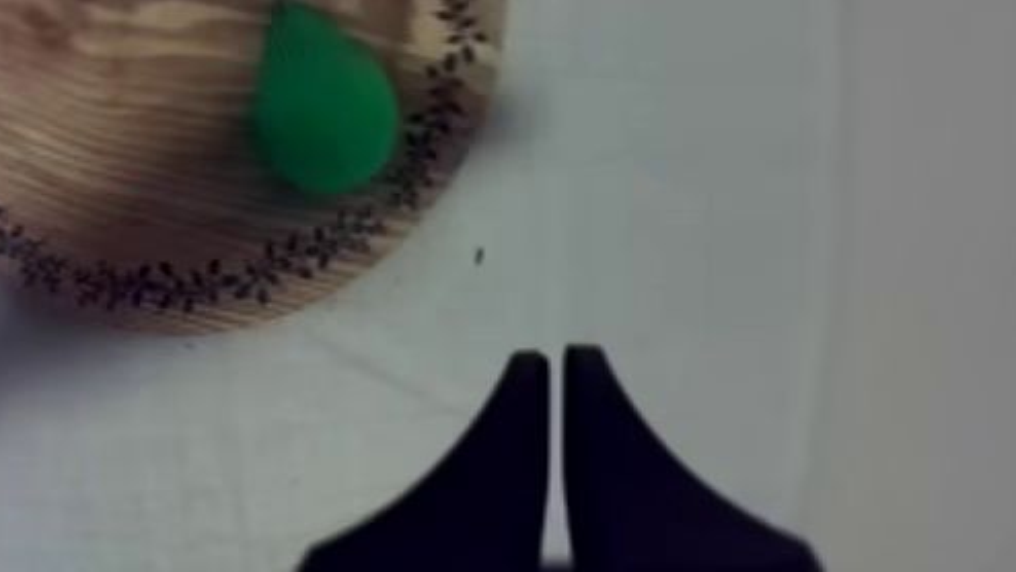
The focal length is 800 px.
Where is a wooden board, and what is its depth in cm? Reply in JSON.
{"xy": [60, 3], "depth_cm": 28.3}
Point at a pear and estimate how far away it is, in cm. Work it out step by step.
Position in the image: (319, 108)
Edges: (309, 192), (343, 31)
Size in pixels = sqrt((343 - 309)**2 + (192 - 31)**2) = 165 px
True size ~ 6.6 cm
Distance from the camera = focal length * true size / size in pixels = 800 * 6.6 / 165 = 32.0 cm
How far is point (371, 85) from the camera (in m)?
0.304
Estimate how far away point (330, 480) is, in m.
0.365
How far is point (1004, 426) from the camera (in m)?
0.396
